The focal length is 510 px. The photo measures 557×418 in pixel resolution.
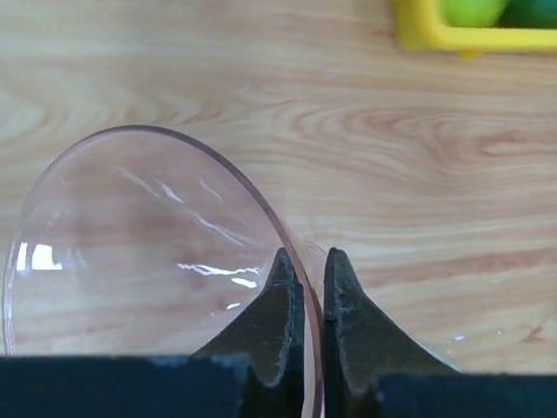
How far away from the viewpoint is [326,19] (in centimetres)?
36.0

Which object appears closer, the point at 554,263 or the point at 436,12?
the point at 436,12

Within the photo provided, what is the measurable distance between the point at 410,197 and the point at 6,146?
262 millimetres

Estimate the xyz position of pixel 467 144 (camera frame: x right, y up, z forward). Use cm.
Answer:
(14.9, 5.1, 39.4)

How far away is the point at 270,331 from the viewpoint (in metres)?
0.087

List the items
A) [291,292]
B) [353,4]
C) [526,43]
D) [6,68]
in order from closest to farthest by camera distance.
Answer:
[291,292] → [6,68] → [526,43] → [353,4]

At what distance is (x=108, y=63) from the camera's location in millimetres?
314

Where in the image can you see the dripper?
(152,253)

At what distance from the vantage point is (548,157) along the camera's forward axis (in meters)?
0.419

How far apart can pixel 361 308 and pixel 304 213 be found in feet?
0.827

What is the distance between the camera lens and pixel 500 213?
1.316 feet

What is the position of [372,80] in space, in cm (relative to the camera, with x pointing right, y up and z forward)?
(6.9, 9.4, 36.9)

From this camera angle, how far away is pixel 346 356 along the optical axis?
0.247 feet

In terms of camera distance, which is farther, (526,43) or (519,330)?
(519,330)

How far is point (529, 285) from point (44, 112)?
37.5 cm

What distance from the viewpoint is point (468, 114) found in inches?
15.56

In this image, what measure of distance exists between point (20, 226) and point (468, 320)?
0.313m

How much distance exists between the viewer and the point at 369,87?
1.208 feet
